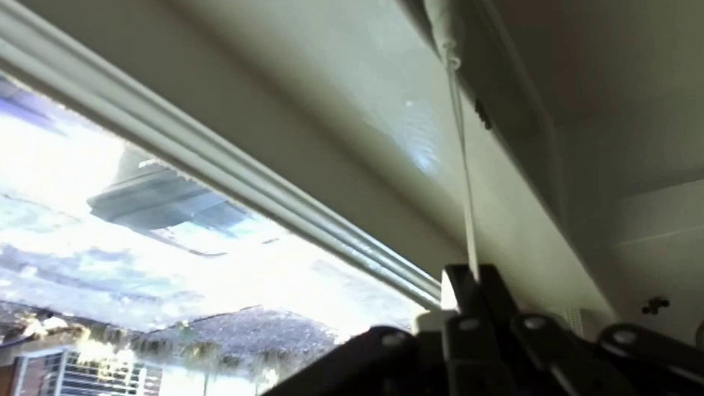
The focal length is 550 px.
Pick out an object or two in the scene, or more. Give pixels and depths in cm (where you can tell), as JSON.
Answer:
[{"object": "small white bell-shaped tassel", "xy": [444, 18]}, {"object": "glossy white painted board", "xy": [371, 95], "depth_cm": 29.4}, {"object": "thin white cord", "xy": [464, 163]}]

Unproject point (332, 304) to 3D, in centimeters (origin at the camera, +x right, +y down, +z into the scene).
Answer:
(-18.7, 102.8, 525.9)

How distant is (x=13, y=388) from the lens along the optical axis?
20.537 feet

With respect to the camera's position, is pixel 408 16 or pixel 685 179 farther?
pixel 685 179

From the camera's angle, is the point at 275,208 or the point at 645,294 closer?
the point at 275,208

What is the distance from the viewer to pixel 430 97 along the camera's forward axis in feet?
0.964

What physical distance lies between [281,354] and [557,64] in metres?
7.052

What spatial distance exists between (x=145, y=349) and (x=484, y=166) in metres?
6.955

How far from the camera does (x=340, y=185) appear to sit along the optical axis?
33.2 cm

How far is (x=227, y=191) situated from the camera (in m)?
0.275

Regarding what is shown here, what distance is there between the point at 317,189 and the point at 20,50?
15.4 cm

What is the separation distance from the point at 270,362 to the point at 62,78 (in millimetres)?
7836

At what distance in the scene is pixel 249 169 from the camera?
26.9 centimetres

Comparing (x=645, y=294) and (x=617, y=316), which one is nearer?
(x=617, y=316)

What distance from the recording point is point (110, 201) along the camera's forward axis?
6.495 feet

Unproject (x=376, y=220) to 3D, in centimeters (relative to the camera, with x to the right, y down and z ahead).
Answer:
(1.6, 1.5, 36.0)

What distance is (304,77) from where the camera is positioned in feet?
0.925

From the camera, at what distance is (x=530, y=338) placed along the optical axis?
0.390ft
